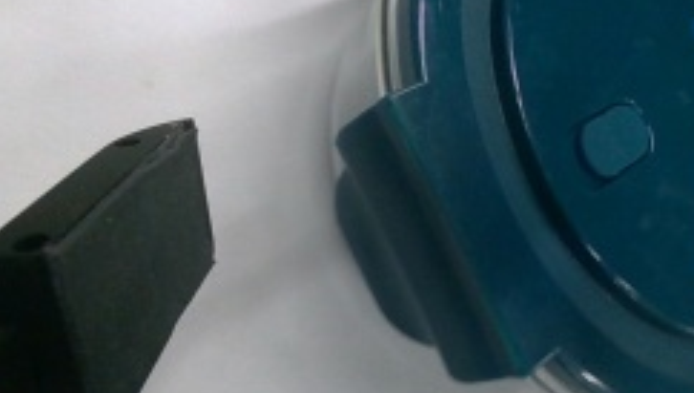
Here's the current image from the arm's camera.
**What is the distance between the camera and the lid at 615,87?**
124 mm

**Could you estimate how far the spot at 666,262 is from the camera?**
118 mm

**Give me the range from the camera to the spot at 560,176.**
109 mm

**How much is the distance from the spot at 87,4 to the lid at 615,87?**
121 mm

